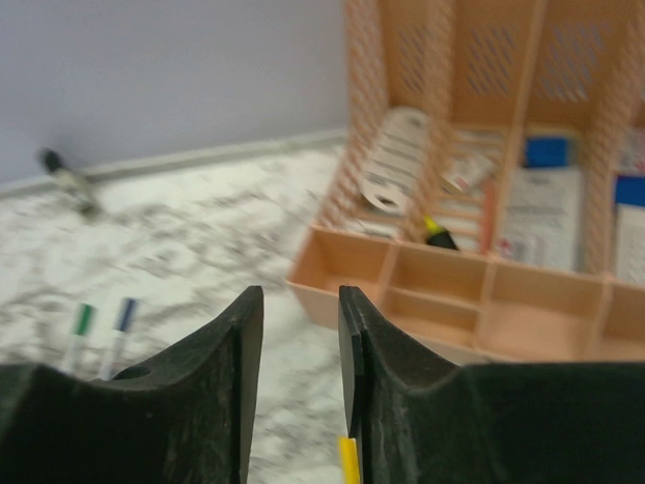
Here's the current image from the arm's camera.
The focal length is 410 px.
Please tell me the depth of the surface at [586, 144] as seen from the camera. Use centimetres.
The depth is 46.3 centimetres.

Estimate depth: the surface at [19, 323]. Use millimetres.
Close to 516 millimetres.

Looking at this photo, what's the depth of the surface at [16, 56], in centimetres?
I'd estimate 51.8 centimetres.

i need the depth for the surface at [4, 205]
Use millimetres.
Around 673 millimetres.

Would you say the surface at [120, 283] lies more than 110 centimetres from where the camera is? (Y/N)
N

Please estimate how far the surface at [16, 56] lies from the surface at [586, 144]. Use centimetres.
About 71.0 centimetres apart.

